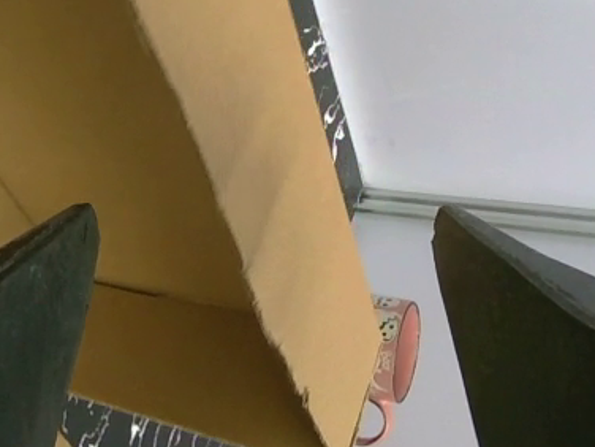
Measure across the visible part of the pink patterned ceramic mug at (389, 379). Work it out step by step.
Actual size ~ 12.1 cm
Edges: (382, 439), (399, 299)
Size in pixels = sqrt((399 - 382)**2 + (439 - 299)**2) = 141 px
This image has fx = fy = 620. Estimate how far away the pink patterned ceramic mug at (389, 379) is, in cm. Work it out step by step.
Depth = focal length * actual size / size in pixels = 620 * 12.1 / 141 = 53.2 cm
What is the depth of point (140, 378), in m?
0.288
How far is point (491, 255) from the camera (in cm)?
10.8
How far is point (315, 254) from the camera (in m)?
0.198
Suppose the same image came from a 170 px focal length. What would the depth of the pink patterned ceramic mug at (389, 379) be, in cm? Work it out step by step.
Depth = focal length * actual size / size in pixels = 170 * 12.1 / 141 = 14.6 cm
